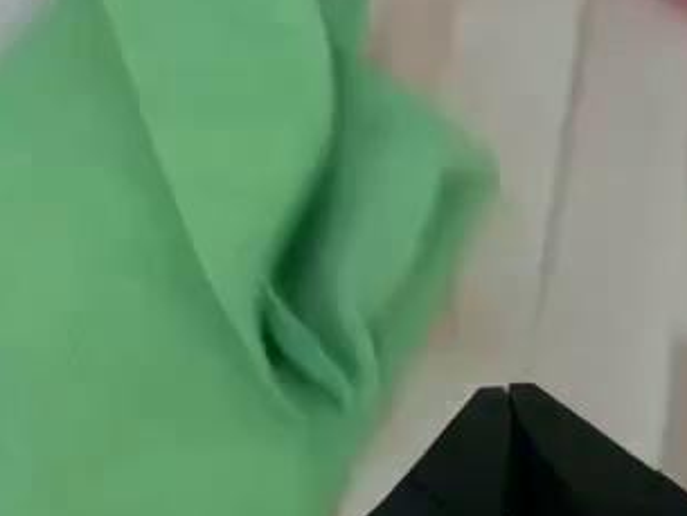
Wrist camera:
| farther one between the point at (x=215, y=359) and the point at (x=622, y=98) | the point at (x=622, y=98) |
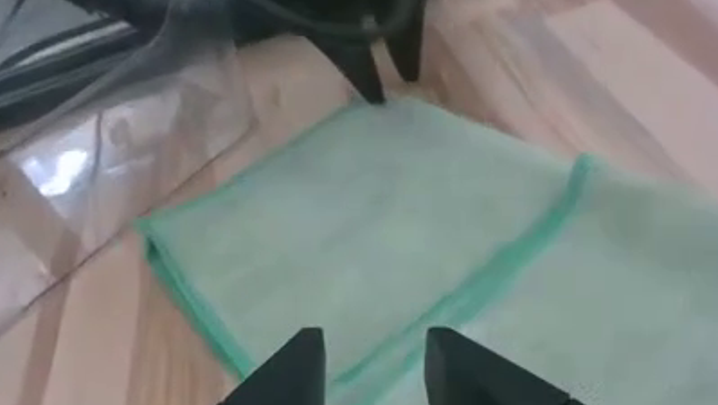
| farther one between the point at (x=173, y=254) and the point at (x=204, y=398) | the point at (x=173, y=254) |
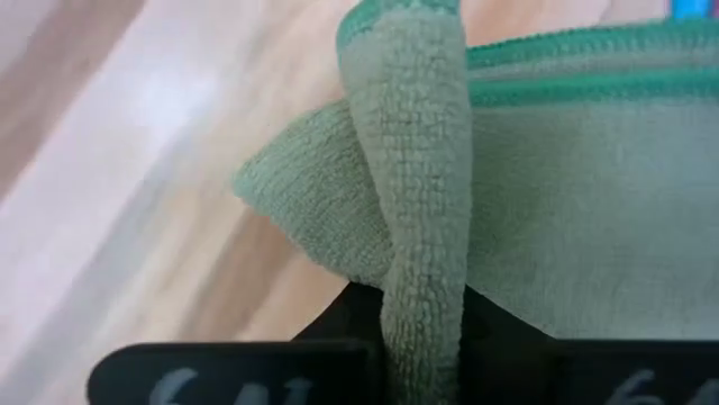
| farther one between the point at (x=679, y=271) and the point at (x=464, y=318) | the point at (x=679, y=271) |
